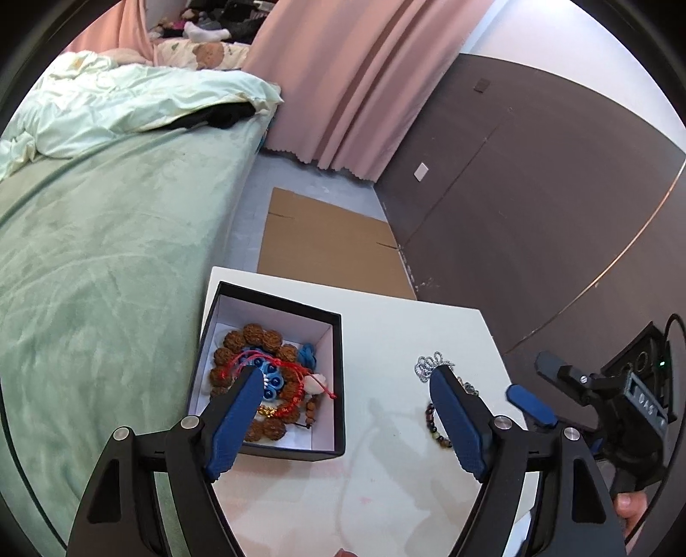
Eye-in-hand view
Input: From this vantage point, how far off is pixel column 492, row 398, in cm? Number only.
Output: 32.2
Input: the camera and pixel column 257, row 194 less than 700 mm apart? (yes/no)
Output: No.
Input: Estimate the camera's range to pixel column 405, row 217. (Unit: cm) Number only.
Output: 132.6
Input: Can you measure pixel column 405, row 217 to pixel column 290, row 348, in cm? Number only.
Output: 126.1
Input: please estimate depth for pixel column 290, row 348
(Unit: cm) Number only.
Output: 21.3
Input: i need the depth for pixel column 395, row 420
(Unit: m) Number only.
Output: 0.245
